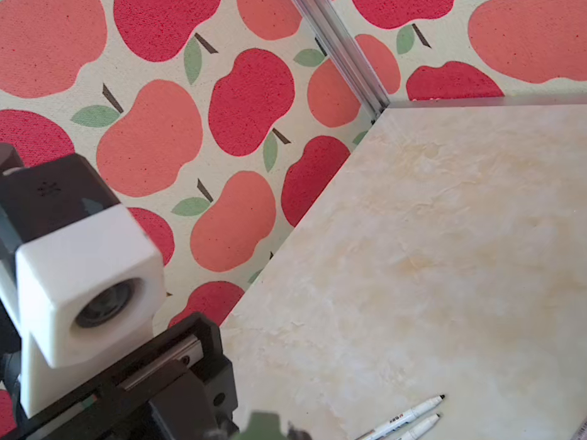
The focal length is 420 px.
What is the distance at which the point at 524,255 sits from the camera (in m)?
0.457

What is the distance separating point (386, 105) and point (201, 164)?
1.282ft

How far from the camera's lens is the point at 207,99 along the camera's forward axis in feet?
2.273

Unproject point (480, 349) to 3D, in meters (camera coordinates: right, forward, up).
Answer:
(0.177, 0.424, -0.115)

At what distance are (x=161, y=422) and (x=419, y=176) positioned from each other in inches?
21.75

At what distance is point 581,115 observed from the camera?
0.525 m

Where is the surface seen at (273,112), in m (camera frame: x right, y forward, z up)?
(-0.039, 0.763, 0.183)

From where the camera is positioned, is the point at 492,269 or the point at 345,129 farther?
the point at 345,129

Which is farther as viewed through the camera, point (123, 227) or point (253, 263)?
point (253, 263)

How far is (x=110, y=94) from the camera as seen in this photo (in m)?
0.610

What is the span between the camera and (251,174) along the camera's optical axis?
761 mm

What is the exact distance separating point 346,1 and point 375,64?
0.405 feet

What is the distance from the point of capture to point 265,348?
60.9 centimetres

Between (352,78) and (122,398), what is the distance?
2.518ft

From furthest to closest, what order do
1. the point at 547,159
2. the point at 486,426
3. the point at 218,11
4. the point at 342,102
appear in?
the point at 342,102
the point at 218,11
the point at 547,159
the point at 486,426

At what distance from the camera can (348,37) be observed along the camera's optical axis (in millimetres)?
782

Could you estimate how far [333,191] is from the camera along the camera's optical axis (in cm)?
75.4

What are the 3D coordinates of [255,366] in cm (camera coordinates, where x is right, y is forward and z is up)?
(-5.7, 59.9, -19.3)

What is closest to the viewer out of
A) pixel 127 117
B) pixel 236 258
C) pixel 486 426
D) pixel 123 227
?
pixel 123 227

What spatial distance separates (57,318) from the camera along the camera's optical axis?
9.5 centimetres

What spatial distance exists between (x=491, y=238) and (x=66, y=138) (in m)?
0.576

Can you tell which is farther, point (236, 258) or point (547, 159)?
point (236, 258)

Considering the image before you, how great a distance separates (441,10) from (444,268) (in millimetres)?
351
